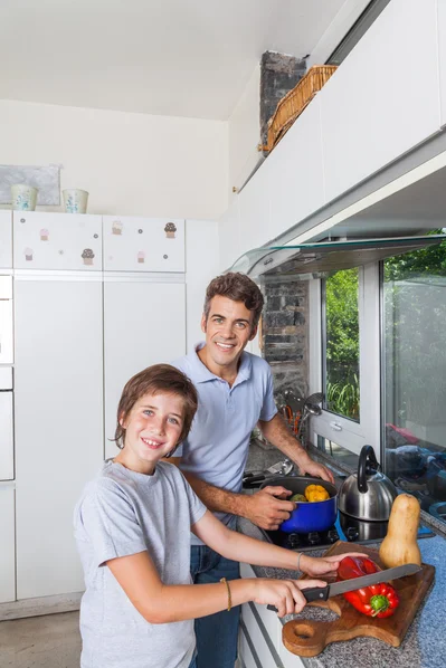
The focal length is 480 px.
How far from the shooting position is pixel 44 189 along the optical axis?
124 inches

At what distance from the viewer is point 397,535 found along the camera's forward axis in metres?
1.12

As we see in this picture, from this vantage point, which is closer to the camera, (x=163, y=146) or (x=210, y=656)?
(x=210, y=656)

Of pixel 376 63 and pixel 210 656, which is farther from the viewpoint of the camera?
pixel 210 656

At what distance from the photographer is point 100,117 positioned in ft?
10.6

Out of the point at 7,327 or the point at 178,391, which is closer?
the point at 178,391

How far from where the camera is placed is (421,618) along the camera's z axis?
976mm

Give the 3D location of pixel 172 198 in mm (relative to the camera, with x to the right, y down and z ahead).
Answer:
(-355, -960, 3372)

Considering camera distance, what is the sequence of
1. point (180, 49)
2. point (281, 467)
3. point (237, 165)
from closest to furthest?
point (281, 467) < point (180, 49) < point (237, 165)

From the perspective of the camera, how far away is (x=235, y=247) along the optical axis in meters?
2.50

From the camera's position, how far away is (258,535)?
1.43 m

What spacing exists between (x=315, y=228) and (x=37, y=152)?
2409 mm

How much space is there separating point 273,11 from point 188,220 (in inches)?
45.5

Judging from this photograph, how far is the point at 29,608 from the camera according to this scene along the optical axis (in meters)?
2.63

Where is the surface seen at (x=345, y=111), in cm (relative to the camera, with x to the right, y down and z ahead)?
(31, -57, 121)

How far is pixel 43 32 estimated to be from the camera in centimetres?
240

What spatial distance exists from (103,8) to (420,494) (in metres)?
2.48

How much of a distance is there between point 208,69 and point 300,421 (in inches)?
80.8

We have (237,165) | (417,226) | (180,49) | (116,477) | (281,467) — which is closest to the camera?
(116,477)

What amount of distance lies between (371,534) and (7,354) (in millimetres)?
2109

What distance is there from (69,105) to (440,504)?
314 cm

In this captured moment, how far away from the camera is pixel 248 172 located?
114 inches

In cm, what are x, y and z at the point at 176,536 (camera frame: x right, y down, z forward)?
(-11, 47, 110)
